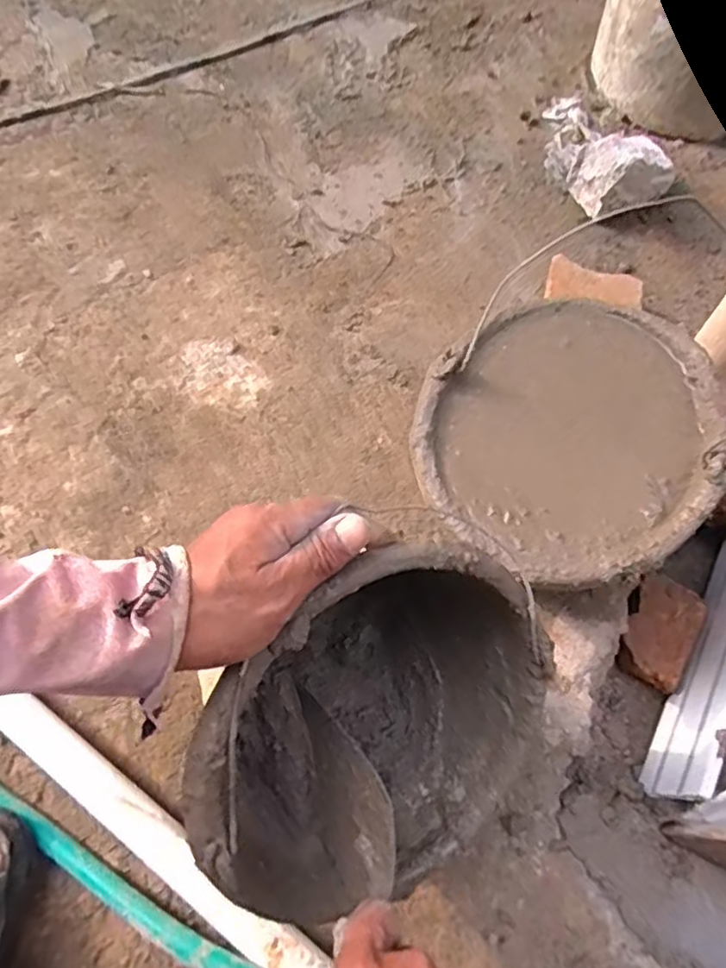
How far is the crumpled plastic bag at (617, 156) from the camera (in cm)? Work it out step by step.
Edges: (554, 100), (645, 202)
Actual span ≈ 17.2 cm
Span in the image = sqrt((645 - 554)^2 + (202 - 100)^2) = 137 px
Focal length ≈ 630 px
Distance = focal length * actual span / span in the image = 630 * 17.2 / 137 = 79.1 cm
